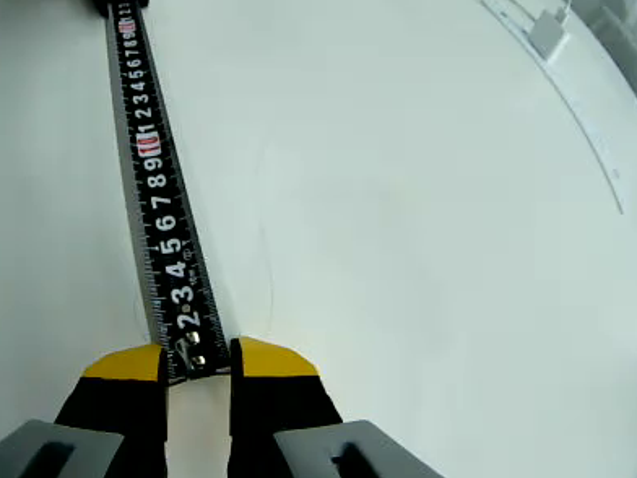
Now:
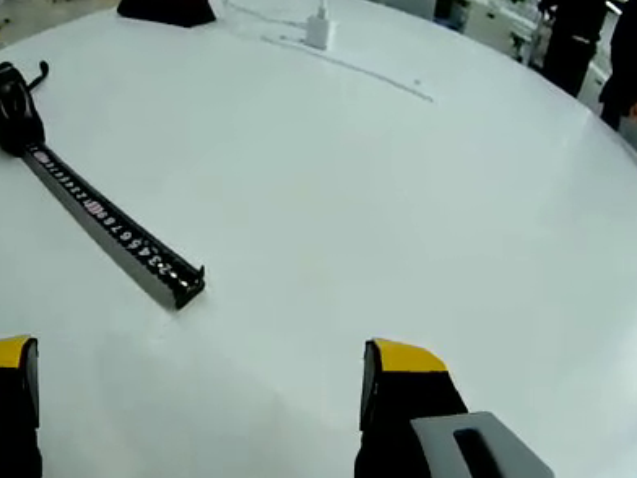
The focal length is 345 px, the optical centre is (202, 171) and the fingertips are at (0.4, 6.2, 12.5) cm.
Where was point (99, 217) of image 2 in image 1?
[140, 136]
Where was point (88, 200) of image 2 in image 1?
[143, 107]
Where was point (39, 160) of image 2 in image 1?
[121, 30]
